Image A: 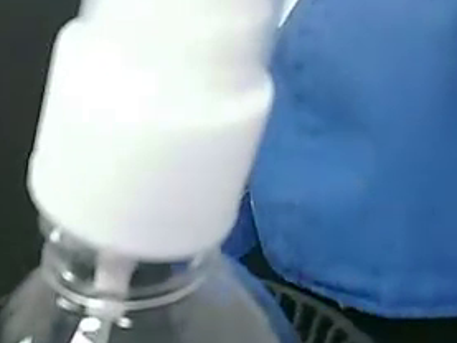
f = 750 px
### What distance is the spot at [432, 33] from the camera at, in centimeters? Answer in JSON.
{"value_cm": 21.2}

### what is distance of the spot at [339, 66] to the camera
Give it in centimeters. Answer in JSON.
{"value_cm": 22.7}

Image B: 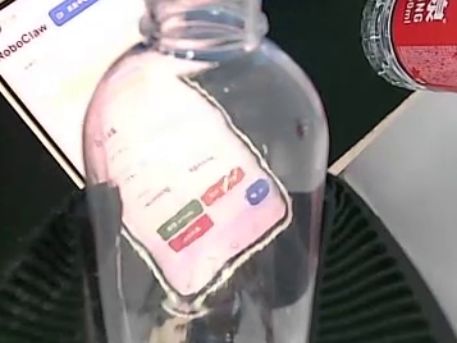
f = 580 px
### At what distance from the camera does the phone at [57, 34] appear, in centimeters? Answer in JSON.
{"value_cm": 23.9}

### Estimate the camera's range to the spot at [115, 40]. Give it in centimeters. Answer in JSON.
{"value_cm": 24.6}

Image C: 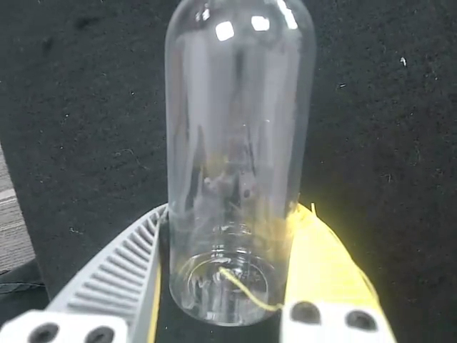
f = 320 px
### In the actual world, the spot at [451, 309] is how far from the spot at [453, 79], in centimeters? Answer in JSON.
{"value_cm": 13.8}

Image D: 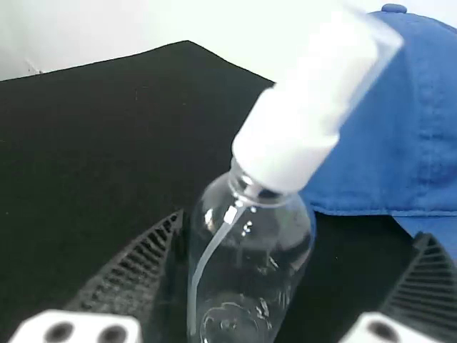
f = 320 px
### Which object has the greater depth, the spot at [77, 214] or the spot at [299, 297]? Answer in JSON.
{"value": "spot at [77, 214]"}

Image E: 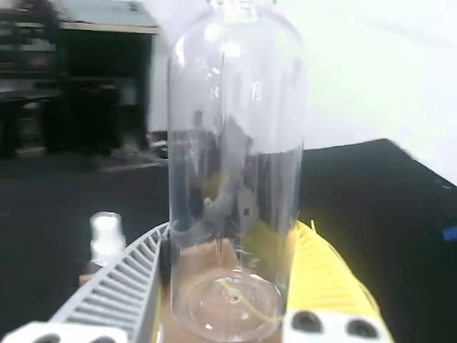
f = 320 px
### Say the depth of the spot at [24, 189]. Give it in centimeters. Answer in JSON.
{"value_cm": 48.2}

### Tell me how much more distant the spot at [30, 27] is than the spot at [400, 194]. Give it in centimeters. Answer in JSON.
{"value_cm": 57.9}

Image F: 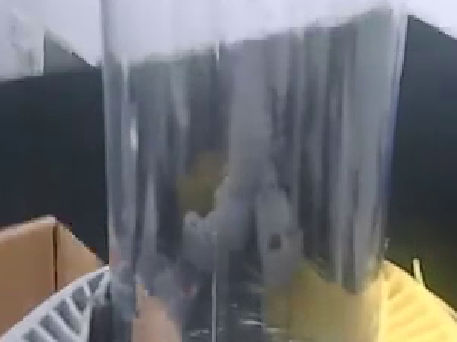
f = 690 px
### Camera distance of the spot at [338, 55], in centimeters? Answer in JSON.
{"value_cm": 9.4}

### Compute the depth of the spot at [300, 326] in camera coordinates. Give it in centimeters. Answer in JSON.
{"value_cm": 10.1}

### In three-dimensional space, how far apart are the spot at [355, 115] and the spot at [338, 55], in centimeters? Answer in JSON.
{"value_cm": 0.9}

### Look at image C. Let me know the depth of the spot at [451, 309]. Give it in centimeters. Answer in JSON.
{"value_cm": 19.0}

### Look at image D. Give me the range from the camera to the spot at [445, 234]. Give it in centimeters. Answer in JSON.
{"value_cm": 20.1}

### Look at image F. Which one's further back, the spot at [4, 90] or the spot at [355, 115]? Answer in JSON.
{"value": "spot at [4, 90]"}

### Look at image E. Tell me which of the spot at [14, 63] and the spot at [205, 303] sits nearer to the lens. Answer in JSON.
{"value": "spot at [205, 303]"}

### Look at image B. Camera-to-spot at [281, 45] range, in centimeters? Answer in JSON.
{"value_cm": 27.6}

